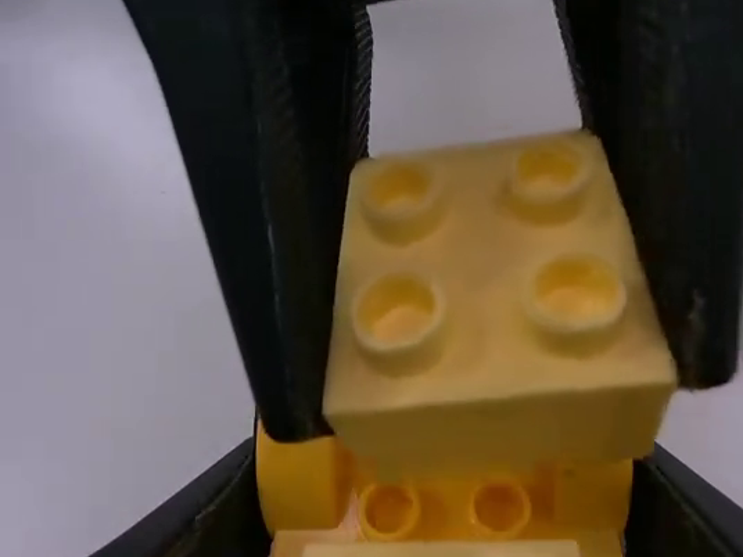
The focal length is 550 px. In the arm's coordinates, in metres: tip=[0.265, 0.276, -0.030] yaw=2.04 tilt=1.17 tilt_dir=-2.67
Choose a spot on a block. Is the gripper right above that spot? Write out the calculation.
Block: pixel (496, 344)
Going straight down, the gripper lands at: (449, 467)
Gap right in the image ≈ 0.005 m
Gap up in the image ≈ -0.005 m (as if seen from straight overhead; perspective puts the point's pixel above the landing spot)
Image right, in the arm's axes = (cos(yaw), sin(yaw)) = (cos(2.04), sin(2.04)) = (-0.452, 0.892)
Image up, in the arm's axes = (-sin(yaw), cos(yaw)) = (-0.892, -0.452)
Move = gap right × image right + gap up × image up = 0.005 × (-0.452, 0.892) + (-0.005) × (-0.892, -0.452) = (0.002, 0.007) m
Goal = tip + move = (0.265, 0.276) + (0.002, 0.007) = (0.267, 0.283) m
Distance to move = √(0.002² + 0.007²) = 0.007 m
Lined up (within 0.02 m)? 0.007 < 0.02, so yes
